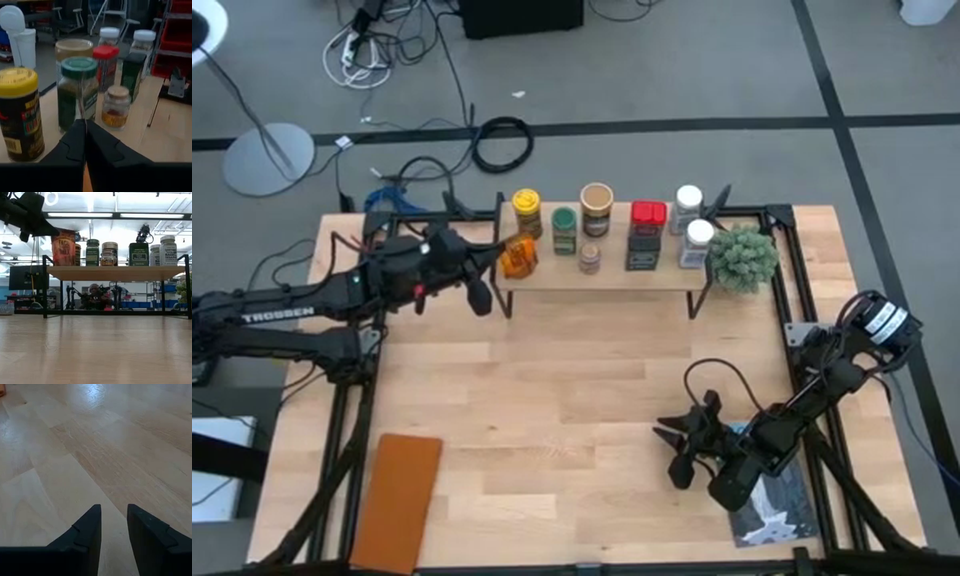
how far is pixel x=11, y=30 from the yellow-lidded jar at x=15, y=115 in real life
2.59m
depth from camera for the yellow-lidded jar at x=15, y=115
0.16m
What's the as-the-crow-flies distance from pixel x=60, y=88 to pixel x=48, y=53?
3.44m
